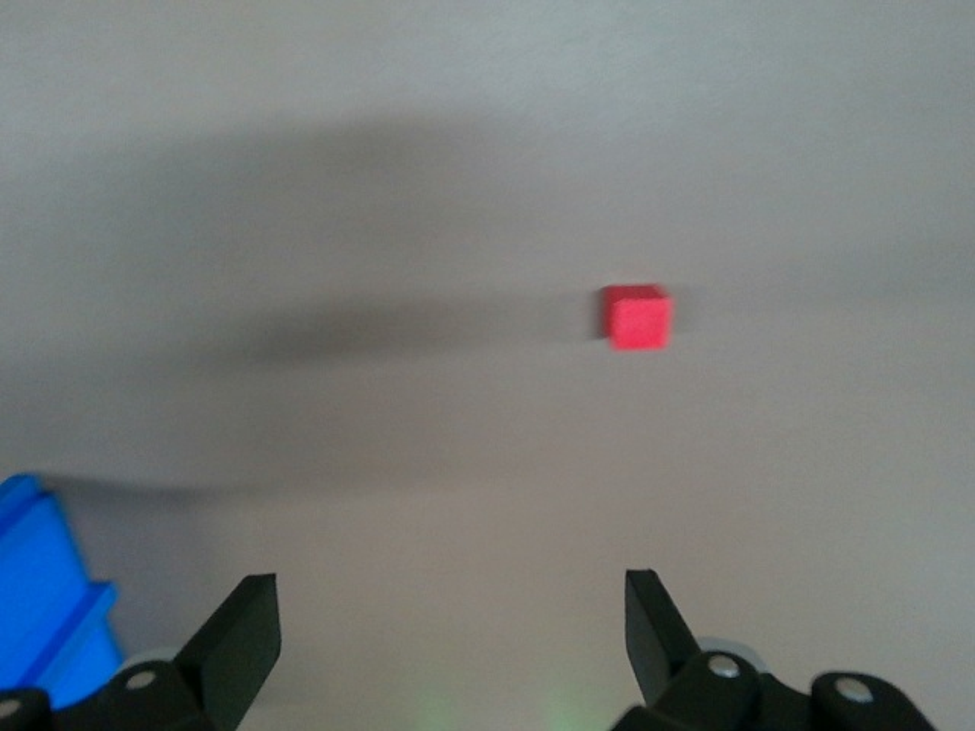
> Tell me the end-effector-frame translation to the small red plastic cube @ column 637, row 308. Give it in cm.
10.7 centimetres to the right; 7.2 centimetres up; 22.6 centimetres forward
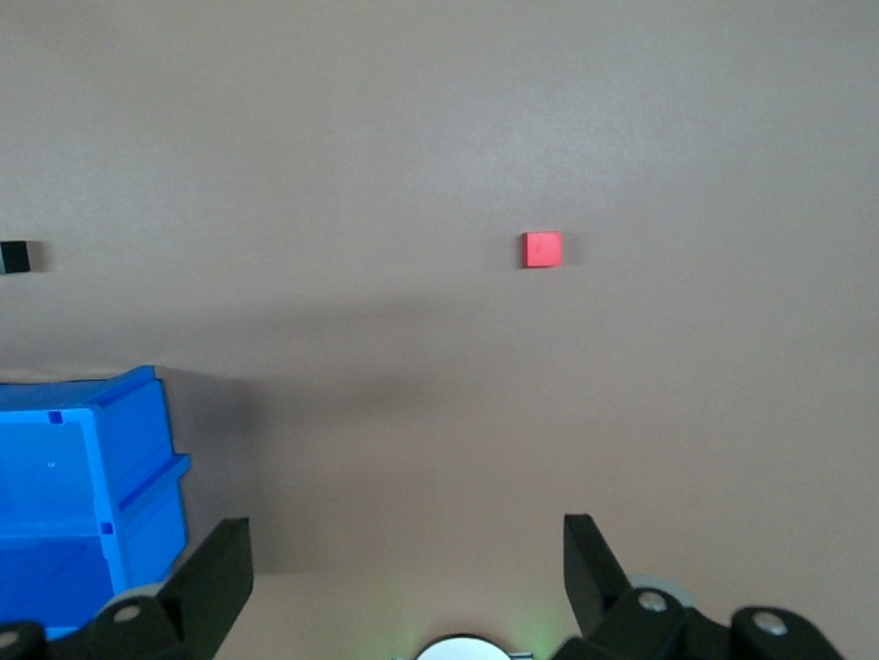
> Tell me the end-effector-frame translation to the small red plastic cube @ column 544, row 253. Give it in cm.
12.1 centimetres to the right; 9.5 centimetres up; 40.5 centimetres forward
